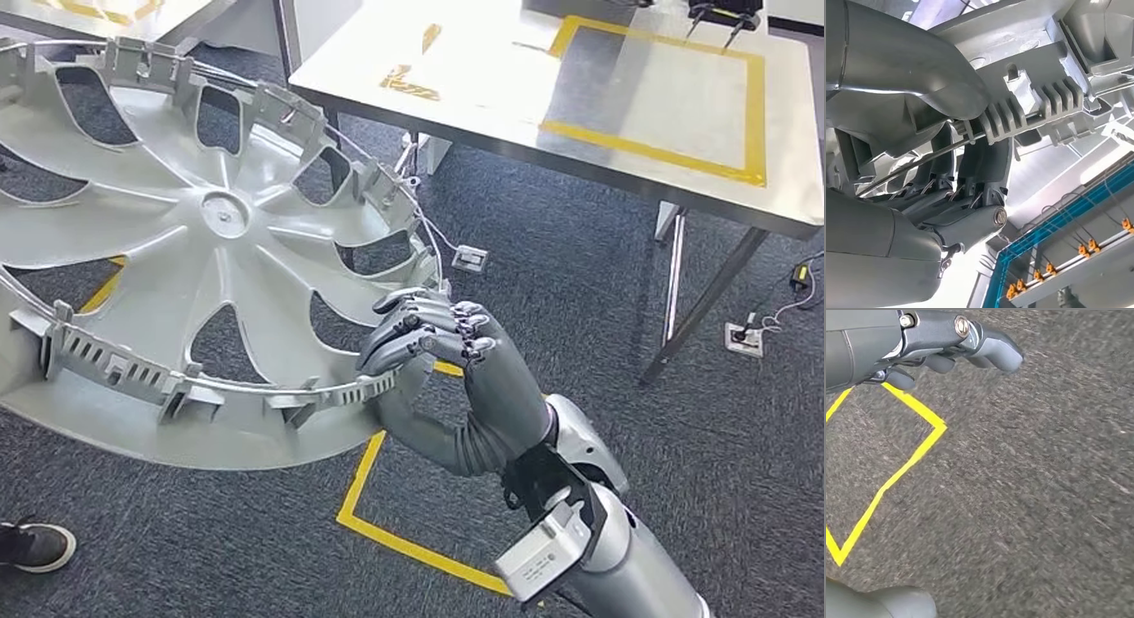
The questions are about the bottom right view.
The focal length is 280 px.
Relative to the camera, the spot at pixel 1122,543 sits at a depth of 21.3 inches.
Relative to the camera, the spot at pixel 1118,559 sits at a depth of 21.0 inches.
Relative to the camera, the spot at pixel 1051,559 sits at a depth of 22.4 inches.
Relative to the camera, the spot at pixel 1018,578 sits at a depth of 22.8 inches.
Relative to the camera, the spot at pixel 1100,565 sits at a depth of 21.3 inches.
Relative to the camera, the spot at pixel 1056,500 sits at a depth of 23.8 inches.
